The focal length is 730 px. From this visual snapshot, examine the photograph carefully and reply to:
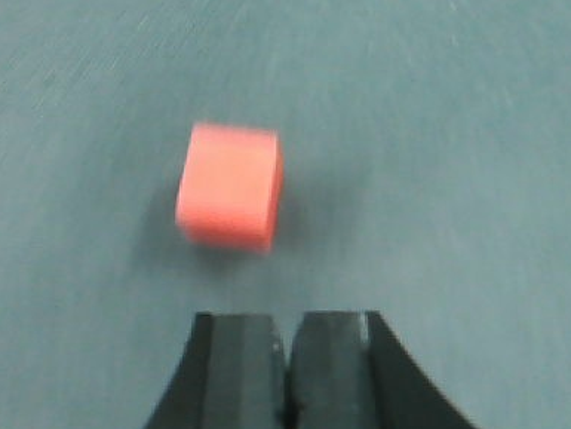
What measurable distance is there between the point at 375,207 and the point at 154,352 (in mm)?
110

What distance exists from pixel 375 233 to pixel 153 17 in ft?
0.498

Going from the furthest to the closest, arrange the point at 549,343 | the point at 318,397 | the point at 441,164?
1. the point at 441,164
2. the point at 549,343
3. the point at 318,397

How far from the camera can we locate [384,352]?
0.102 m

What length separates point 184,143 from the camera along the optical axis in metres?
0.327

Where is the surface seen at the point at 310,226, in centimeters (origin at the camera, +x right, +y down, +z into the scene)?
(1.1, 0.5, 31.3)

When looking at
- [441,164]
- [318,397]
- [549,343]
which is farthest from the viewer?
[441,164]

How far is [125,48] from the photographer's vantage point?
13.59 inches

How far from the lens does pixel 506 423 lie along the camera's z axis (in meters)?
0.285

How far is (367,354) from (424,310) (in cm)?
20.3

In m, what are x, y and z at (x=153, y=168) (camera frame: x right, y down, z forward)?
(-0.059, -0.021, 0.324)

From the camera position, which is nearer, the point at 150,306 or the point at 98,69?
the point at 150,306

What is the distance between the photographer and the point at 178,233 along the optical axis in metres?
0.313

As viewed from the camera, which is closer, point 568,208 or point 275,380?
point 275,380

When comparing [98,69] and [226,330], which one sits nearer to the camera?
[226,330]

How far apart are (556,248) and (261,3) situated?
0.579 ft

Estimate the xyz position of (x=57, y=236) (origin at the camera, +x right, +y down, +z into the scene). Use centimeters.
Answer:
(-9.8, 0.9, 31.4)

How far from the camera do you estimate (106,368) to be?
295 millimetres

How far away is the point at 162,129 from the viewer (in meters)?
0.330

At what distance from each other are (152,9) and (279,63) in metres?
0.070

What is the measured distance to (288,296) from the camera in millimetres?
303

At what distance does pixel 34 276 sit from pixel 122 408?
67 mm

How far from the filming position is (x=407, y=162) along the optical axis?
1.055ft
